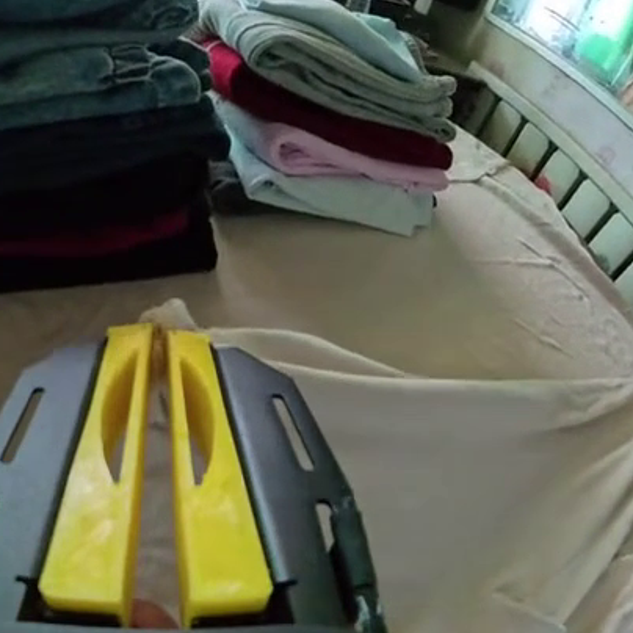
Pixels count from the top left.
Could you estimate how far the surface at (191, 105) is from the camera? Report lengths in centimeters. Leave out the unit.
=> 32.2
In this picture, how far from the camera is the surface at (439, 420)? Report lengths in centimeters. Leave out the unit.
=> 43.9
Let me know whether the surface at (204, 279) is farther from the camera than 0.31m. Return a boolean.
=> True
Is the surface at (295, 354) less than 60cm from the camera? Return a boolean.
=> True
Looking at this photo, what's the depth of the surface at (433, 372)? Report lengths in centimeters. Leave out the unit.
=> 47.9
